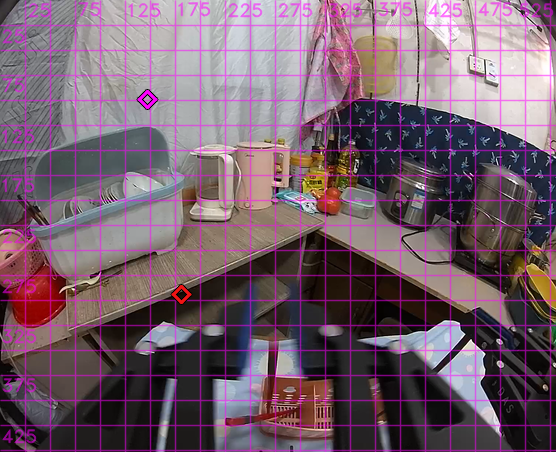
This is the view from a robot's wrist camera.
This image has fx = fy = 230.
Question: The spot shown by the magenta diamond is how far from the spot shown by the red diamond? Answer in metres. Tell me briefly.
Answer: Just about 0.740 meters.

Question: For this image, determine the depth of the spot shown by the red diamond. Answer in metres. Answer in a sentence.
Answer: I'd say 0.844 meters.

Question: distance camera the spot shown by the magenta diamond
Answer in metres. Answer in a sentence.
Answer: That's 0.538 meters.

